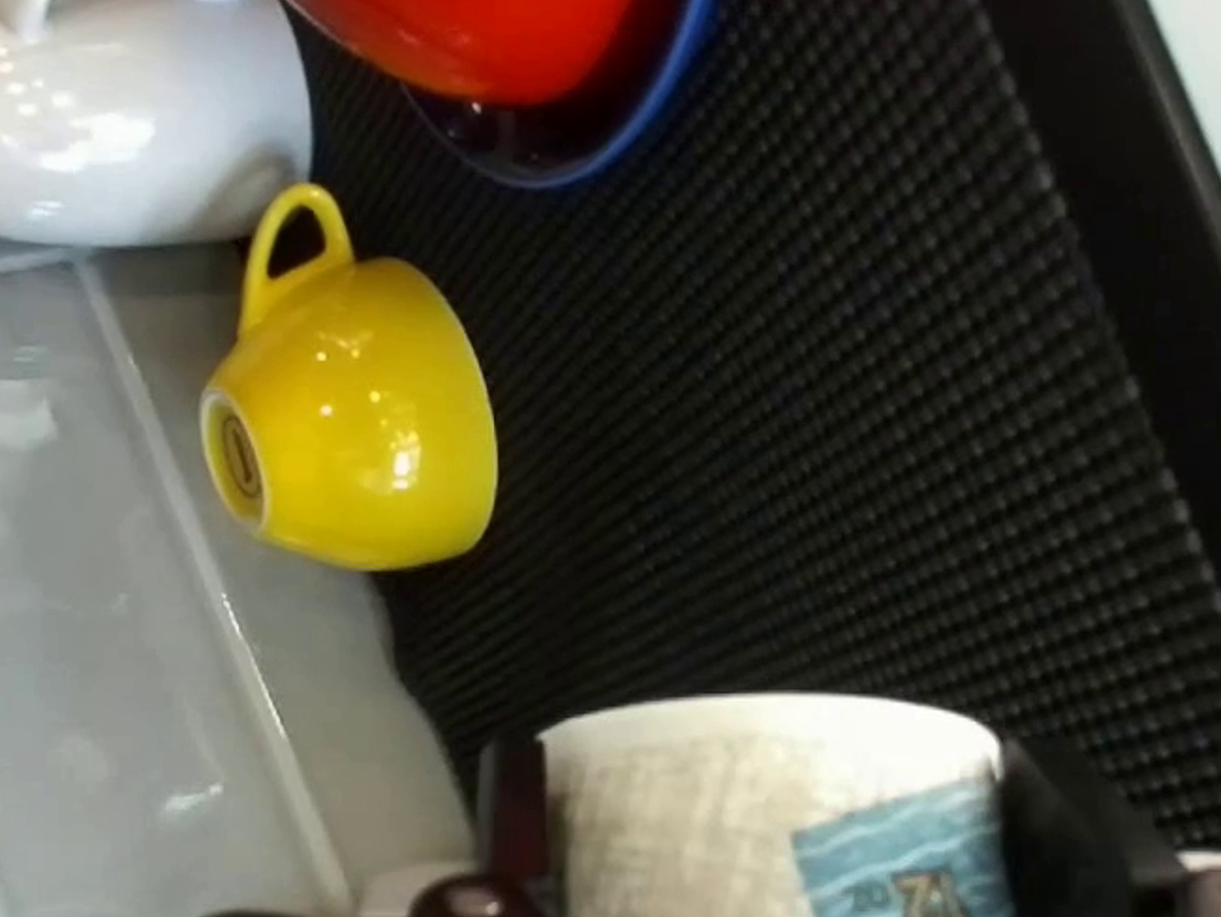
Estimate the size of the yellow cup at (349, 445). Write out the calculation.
Real size ~ 8.8 cm
Edge pixels: (314, 557), (407, 265)
Size in the image = sqrt((407 - 314)**2 + (557 - 265)**2) = 306 px
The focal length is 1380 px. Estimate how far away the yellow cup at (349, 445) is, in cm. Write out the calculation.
Distance from the camera = focal length * real size / size in the image = 1380 * 8.8 / 306 = 39.7 cm
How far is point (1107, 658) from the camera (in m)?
0.25
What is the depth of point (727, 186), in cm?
28.6
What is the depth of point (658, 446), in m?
0.34
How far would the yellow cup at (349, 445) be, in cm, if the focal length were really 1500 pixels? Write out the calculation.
Distance from the camera = focal length * real size / size in the image = 1500 * 8.8 / 306 = 43.1 cm
